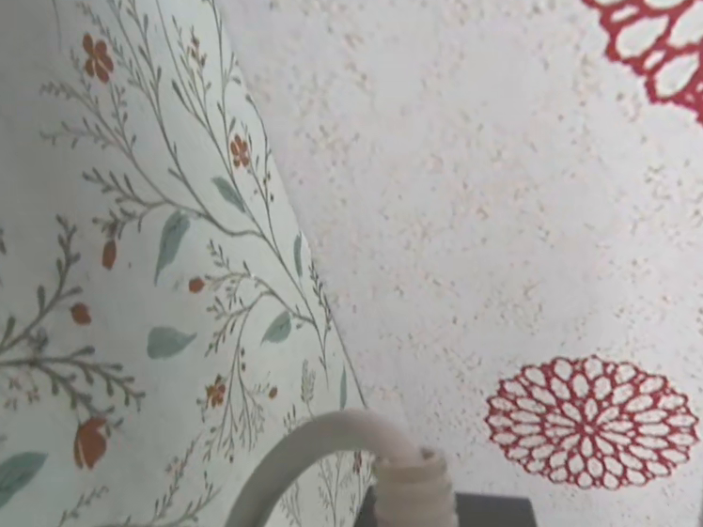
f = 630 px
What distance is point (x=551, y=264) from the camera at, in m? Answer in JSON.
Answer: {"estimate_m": 0.384}
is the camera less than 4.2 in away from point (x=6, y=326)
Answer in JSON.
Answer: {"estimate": false}
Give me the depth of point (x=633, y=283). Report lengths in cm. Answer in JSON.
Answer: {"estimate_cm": 37.4}
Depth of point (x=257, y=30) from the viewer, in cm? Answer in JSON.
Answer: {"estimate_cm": 33.3}
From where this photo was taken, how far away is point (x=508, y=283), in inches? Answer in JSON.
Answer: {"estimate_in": 15.9}
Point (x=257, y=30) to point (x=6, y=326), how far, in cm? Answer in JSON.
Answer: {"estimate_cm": 19.1}
